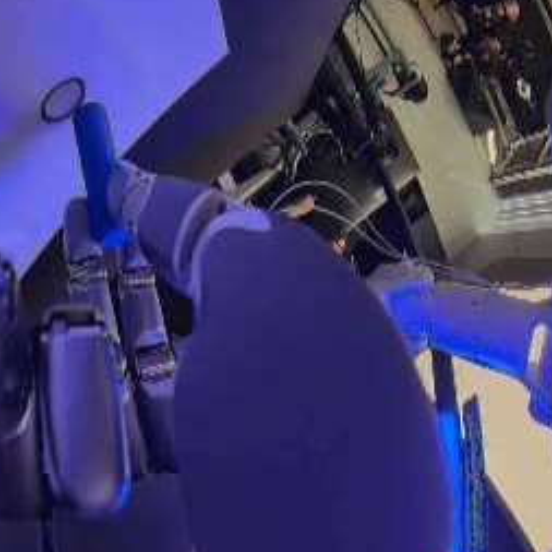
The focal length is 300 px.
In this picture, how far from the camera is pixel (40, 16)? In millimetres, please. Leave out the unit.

61

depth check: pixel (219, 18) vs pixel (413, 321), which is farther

pixel (413, 321)

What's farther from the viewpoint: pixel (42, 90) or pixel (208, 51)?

pixel (208, 51)

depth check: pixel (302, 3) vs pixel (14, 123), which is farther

pixel (302, 3)

